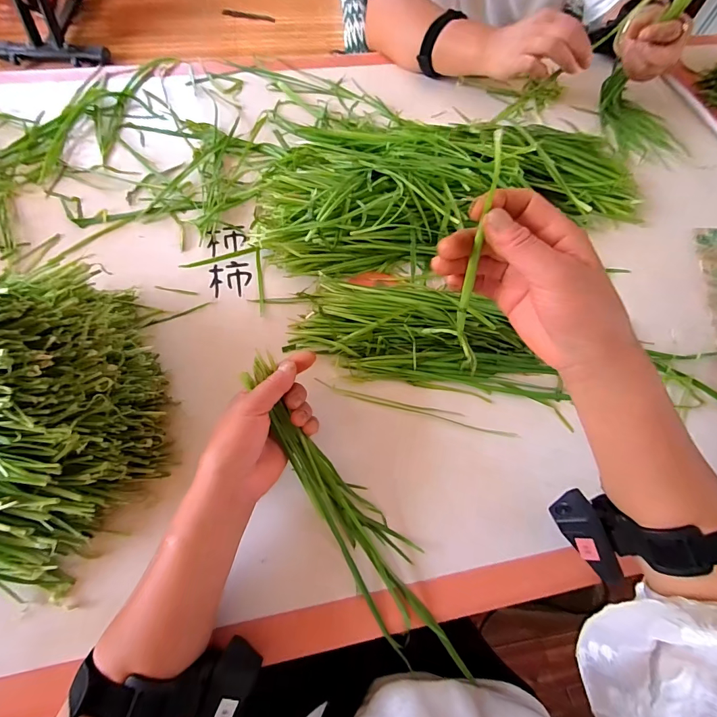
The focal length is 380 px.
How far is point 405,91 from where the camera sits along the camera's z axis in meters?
0.62

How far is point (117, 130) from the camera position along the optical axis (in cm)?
52.1

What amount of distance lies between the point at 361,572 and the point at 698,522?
0.24m

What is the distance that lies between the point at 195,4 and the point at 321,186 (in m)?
2.30

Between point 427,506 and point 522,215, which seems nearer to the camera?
point 522,215

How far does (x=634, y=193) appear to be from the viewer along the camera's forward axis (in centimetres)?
51.1

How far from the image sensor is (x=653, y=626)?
0.25m

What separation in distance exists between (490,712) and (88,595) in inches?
12.97

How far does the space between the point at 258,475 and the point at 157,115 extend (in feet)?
1.78

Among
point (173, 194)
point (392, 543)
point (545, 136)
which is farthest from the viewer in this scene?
point (545, 136)

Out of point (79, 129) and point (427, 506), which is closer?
point (427, 506)

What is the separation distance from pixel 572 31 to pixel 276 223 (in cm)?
41.4

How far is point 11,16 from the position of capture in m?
1.75

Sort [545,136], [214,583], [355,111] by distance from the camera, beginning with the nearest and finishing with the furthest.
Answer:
[214,583]
[545,136]
[355,111]

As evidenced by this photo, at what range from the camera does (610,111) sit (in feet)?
2.00

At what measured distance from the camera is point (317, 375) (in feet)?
1.28

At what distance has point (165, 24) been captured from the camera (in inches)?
73.02

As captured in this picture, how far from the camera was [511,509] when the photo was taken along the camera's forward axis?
1.200ft

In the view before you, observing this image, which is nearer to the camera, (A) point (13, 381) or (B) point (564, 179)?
(A) point (13, 381)

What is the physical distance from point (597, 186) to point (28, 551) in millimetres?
703

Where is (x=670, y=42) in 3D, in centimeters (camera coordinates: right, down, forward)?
(38.8, -39.2, 50.1)

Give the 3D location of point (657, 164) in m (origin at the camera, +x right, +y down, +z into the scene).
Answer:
(0.425, -0.275, 0.568)

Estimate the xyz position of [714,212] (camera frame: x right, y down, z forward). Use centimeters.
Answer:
(47.6, -19.4, 53.4)
